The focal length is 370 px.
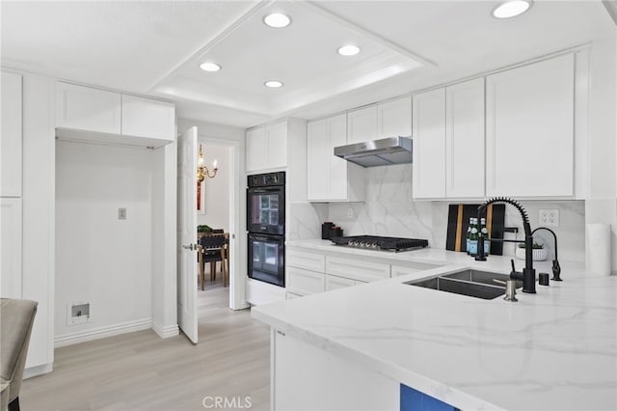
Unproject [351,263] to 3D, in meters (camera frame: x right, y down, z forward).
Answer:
(0.37, 0.50, 3.19)

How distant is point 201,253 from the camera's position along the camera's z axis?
220 inches

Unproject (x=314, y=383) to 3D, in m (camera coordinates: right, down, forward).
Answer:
(0.02, 0.55, 1.15)

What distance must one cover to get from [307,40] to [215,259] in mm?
4102

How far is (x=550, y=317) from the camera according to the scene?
1183mm

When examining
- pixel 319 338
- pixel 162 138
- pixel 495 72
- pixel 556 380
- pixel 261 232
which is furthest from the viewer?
pixel 261 232

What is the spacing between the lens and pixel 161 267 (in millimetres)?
3547

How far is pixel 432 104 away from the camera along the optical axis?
292cm

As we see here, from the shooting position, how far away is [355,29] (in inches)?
79.5

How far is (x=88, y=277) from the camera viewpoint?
345cm

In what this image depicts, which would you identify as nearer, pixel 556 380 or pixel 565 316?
pixel 556 380

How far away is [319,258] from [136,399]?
1.82m

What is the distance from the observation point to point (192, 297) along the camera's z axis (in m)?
3.30

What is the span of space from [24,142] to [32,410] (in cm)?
177

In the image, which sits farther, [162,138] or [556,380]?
[162,138]

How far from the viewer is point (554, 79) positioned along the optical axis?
7.53ft

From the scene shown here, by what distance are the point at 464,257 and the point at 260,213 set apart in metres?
2.31

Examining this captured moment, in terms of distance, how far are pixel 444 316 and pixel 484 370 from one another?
387mm

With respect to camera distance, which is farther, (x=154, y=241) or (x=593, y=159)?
(x=154, y=241)

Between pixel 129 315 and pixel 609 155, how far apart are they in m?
4.05

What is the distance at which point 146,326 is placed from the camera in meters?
3.73

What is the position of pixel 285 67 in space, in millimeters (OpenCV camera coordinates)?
(-180, -1097, 2936)

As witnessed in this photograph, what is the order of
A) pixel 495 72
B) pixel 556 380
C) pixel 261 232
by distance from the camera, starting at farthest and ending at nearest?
pixel 261 232
pixel 495 72
pixel 556 380
